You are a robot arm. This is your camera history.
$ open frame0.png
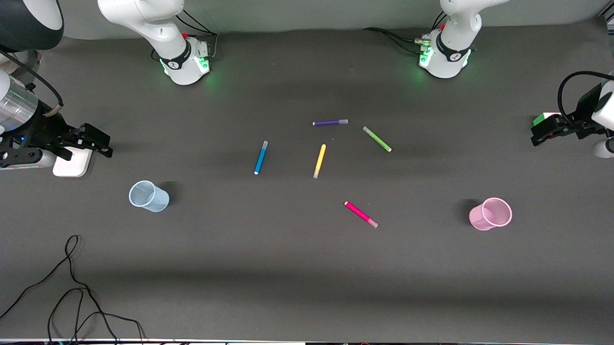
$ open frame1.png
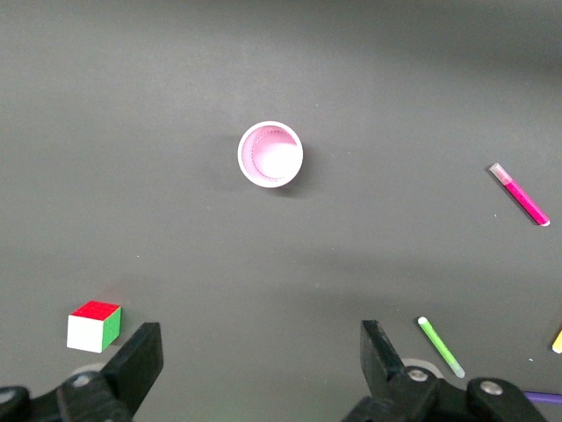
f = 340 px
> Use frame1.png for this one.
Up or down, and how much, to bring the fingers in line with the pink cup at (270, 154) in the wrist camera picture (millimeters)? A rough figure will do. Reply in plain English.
In the gripper frame, the vertical correction needed to align with the pink cup at (270, 154) is 125 mm up.
